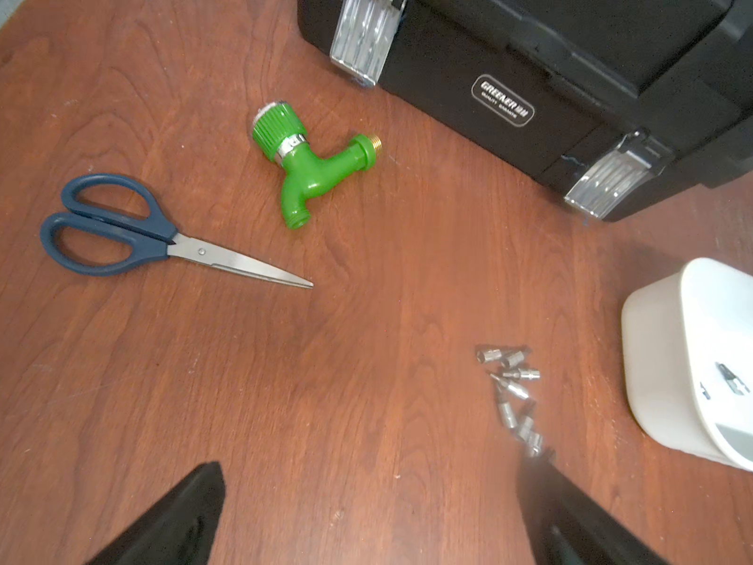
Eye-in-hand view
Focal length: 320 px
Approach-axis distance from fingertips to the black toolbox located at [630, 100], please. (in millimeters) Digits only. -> 215
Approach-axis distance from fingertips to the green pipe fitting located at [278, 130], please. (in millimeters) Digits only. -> 199
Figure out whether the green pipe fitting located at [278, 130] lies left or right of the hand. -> left
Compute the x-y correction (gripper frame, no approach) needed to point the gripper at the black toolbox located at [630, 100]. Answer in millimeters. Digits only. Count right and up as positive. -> [196, 101]
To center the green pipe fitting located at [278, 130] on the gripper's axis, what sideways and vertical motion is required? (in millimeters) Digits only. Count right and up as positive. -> [-71, 81]
